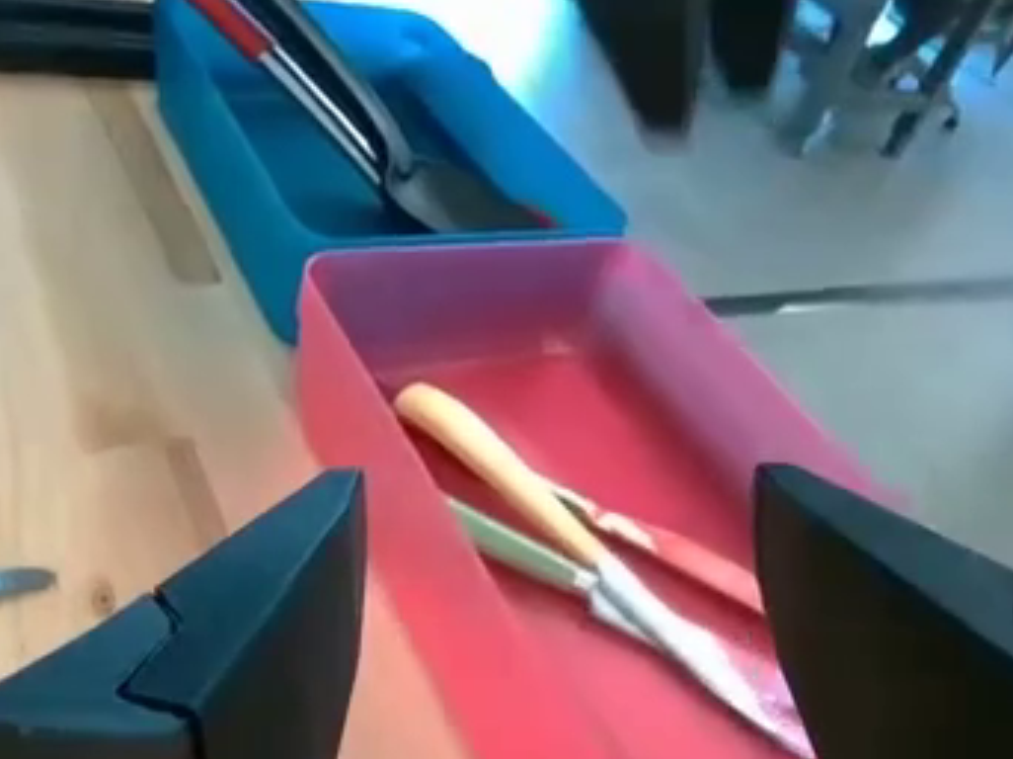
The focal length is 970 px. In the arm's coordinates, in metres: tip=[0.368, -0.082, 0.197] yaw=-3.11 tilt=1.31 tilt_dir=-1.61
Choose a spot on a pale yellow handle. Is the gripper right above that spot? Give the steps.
Pale yellow handle: pixel (428, 407)
Spot straight below the gripper: below the image
Offset right in the image ≈ 0.013 m
Offset up in the image ≈ 0.242 m
Image right, in the arm's axes = (cos(yaw), sin(yaw)) = (cos(-3.11), sin(-3.11)) = (-1.000, -0.032)
Image up, in the arm's axes = (-sin(yaw), cos(yaw)) = (0.032, -1.000)
Move = offset right · image right + offset up · image up = 0.013 · (-1.000, -0.032) + 0.242 · (0.032, -1.000) = (-0.005, -0.242) m
Target = tip + move = (0.368, -0.082) + (-0.005, -0.242) = (0.363, -0.324) m
Distance to move = √((-0.005)² + (-0.242)²) = 0.242 m
Lined up (within 0.02 m)? 0.242 ≥ 0.02, so no
